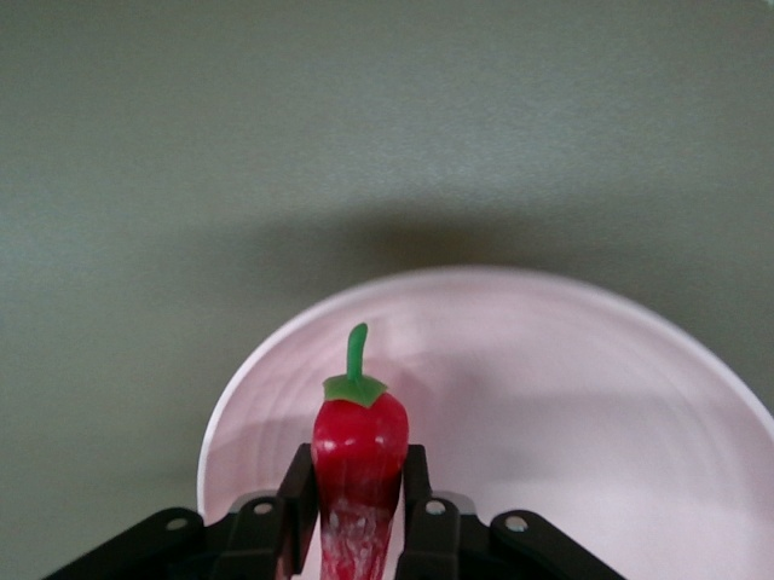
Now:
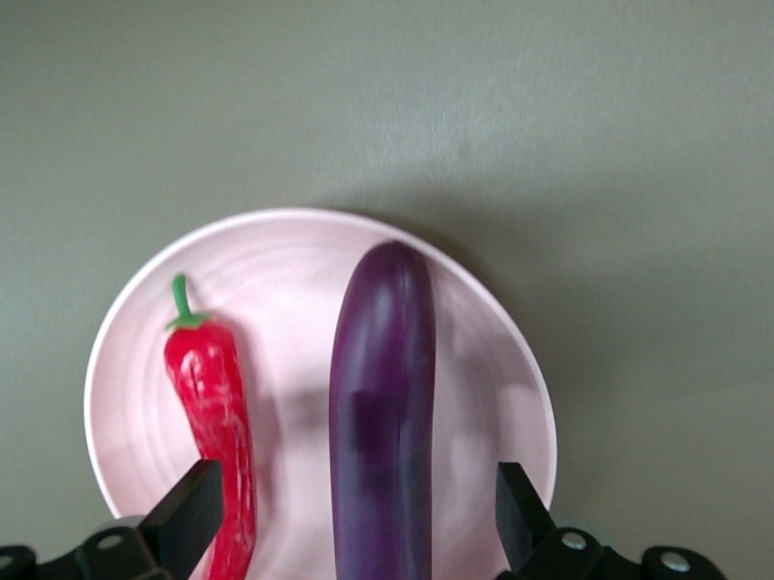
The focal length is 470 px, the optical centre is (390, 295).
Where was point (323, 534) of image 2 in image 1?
out of view
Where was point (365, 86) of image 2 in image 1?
[632, 125]
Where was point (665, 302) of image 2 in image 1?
out of view
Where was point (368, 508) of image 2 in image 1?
out of view
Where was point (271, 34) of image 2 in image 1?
[535, 42]
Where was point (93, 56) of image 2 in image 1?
[307, 21]
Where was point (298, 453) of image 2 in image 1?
hidden
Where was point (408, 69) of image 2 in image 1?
[687, 116]
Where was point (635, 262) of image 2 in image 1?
out of view
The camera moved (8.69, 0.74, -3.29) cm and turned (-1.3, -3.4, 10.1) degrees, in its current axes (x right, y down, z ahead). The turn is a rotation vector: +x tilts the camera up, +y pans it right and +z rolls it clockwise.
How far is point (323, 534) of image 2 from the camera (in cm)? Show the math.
Match in image 1: out of view, so can't triangulate
Depth ≈ 22.0 cm
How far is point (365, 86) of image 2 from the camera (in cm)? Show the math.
Match in image 1: (632, 125)
Lens distortion: small
Corrected for the turn = (632, 125) rotated by (1.3, 3.4, -10.1) degrees = (634, 63)
Parallax in x = 634 − 365 = 269 px
Pixels from centre = 634 − 390 = 244 px
Depth = (focal length × move right − pixels from centre × move ahead) / parallax = (470 × 8.69 − 244 × (-3.29)) / 269 = (4084.3 − (-802.76)) / 269 = 4887.06 / 269 = 18.2 cm
